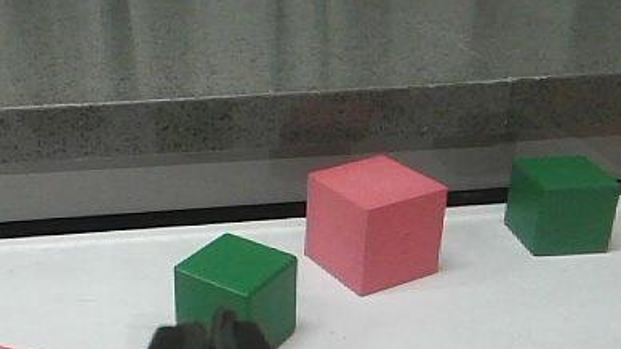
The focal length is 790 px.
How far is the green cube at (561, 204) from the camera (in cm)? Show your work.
Actual size ≈ 6.4 cm
Opposite edges: (561, 157), (561, 253)
Apparent size = 253 - 157 = 96 px
Distance = focal length · actual size / apparent size = 790 · 6.4 / 96 = 52.7 cm
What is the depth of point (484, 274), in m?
0.49
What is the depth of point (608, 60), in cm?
55.8
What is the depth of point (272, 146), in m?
0.53
